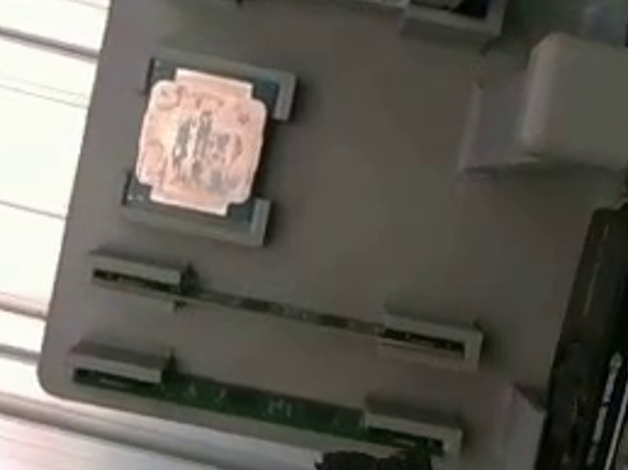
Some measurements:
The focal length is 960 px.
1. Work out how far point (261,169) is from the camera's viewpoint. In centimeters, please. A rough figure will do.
Somewhere near 36cm.
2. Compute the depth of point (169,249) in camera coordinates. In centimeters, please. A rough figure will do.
Maybe 36cm.
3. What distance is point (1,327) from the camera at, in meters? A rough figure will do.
0.37m or so.
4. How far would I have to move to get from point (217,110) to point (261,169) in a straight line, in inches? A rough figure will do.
~1in
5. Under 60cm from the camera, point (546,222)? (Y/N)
Y.
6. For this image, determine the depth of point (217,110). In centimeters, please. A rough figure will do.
Estimated at 35cm.
